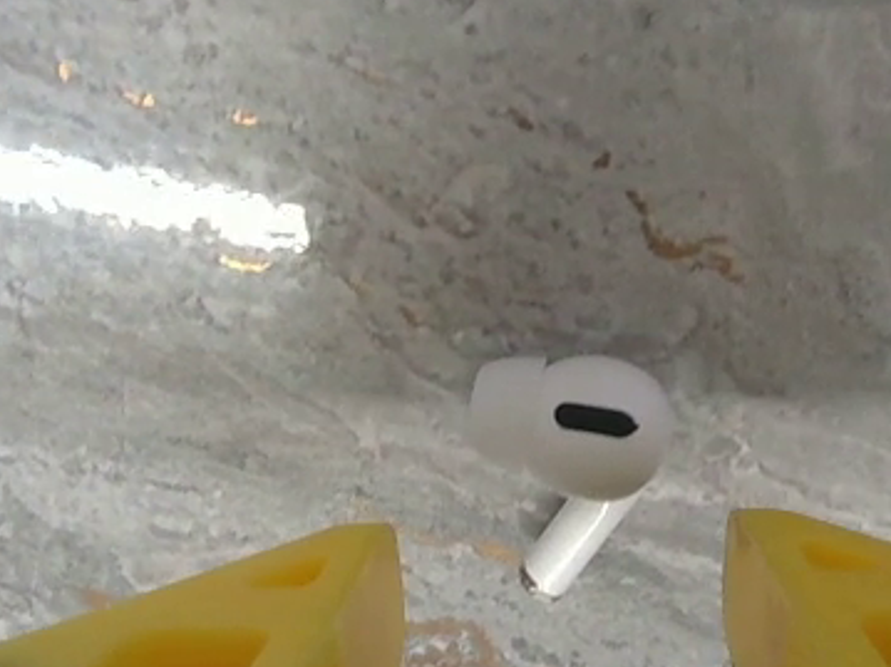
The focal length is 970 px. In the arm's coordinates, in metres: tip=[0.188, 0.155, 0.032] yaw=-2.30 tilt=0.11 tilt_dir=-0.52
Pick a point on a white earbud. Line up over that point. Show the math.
White earbud: pixel (589, 422)
Where the gripper would land: (565, 479)
Gap right in the picture ≈ 0.002 m
Gap up in the picture ≈ 0.006 m
Picture right, in the arm's axes = (cos(yaw), sin(yaw)) = (cos(-2.30), sin(-2.30)) = (-0.666, -0.746)
Picture up, in the arm's axes = (-sin(yaw), cos(yaw)) = (0.746, -0.666)
Move = gap right × picture right + gap up × picture up = 0.002 × (-0.666, -0.746) + 0.006 × (0.746, -0.666) = (0.003, -0.005) m
New position = tip + move = (0.188, 0.155) + (0.003, -0.005) = (0.191, 0.150) m
Length of the move = √(0.003² + (-0.005)²) = 0.006 m
Lined up before the move (within 0.02 m)? 0.006 < 0.02, so yes
